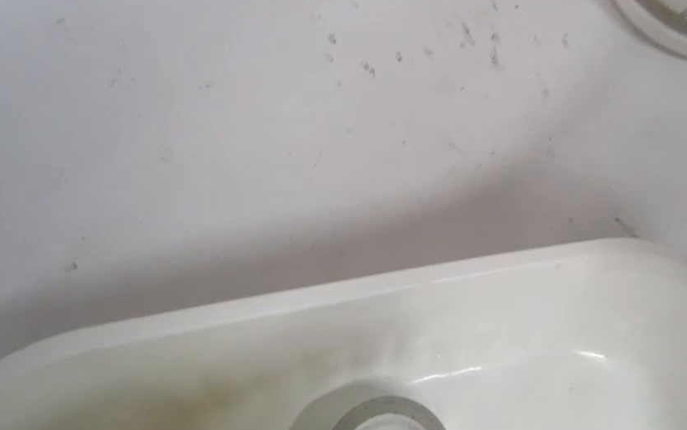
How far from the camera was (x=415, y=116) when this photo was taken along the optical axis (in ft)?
0.883

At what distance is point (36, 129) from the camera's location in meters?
0.261

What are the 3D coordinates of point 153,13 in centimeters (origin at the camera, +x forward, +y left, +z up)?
(29.2, 8.8, 9.1)

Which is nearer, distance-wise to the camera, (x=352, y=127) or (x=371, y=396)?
(x=371, y=396)

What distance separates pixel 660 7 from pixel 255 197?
235 mm

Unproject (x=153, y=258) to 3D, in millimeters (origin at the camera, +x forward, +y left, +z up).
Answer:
(235, 71, -16)

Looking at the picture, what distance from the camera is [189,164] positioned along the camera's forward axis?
0.254 meters

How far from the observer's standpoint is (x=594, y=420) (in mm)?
203

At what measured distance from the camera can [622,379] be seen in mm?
210

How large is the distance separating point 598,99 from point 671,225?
0.240 ft

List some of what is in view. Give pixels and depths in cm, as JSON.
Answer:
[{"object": "storage box", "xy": [429, 278], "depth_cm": 16.1}]

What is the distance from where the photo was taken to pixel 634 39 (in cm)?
29.8

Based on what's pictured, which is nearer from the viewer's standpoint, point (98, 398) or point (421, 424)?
point (98, 398)

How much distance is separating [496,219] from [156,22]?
0.607 ft

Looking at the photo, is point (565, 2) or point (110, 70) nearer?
point (110, 70)

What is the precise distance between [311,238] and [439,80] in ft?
0.338

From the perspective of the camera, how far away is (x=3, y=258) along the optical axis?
234 millimetres

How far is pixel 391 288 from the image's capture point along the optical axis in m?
0.159
